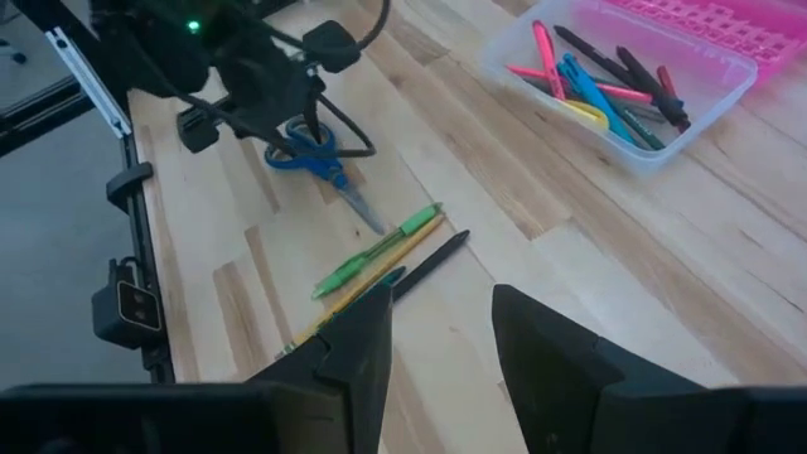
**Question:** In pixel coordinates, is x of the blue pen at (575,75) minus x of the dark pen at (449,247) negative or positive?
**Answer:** Positive.

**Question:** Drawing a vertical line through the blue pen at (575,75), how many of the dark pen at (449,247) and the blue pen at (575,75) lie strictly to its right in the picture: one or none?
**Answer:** None.

